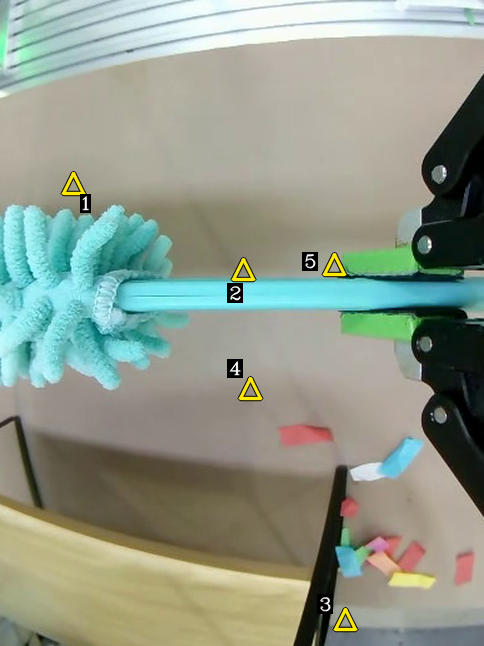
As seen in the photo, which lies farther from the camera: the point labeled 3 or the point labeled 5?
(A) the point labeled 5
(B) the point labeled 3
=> (B)
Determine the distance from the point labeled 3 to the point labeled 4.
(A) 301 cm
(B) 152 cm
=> (B)
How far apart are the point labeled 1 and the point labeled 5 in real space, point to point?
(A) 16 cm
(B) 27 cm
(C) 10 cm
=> (B)
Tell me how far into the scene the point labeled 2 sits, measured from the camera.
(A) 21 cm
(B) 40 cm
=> (B)
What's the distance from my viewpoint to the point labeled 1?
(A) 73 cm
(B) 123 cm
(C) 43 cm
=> (C)
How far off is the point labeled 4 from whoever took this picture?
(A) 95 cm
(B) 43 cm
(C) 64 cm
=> (B)
